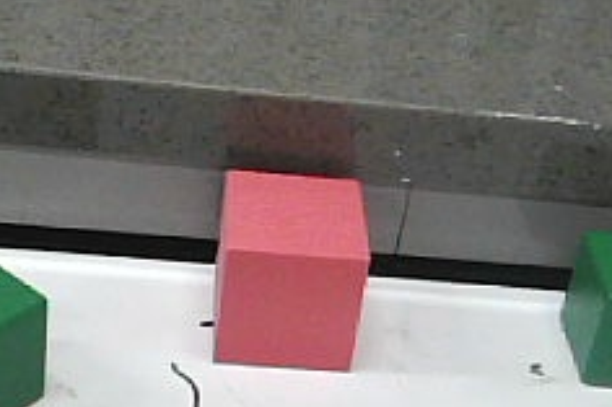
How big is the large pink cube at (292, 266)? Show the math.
Real span: about 8.0 cm
Endpoints: (285, 364), (300, 178)
Span in pixels = sqrt((300 - 285)^2 + (364 - 178)^2) = 187 px
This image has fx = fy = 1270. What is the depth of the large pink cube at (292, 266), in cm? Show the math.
Depth = focal length * real span / span in pixels = 1270 * 8.0 / 187 = 54.3 cm
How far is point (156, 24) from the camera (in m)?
0.60
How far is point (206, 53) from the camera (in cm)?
58.2
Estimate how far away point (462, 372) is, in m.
0.56
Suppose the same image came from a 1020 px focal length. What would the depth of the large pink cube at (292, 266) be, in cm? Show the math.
Depth = focal length * real span / span in pixels = 1020 * 8.0 / 187 = 43.6 cm
